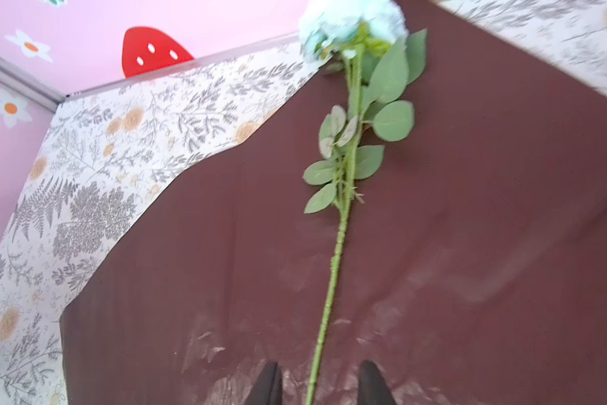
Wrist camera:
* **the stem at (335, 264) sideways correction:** Right 1.6 centimeters
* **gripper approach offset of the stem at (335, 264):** 16.2 centimeters
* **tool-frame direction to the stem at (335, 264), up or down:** Down
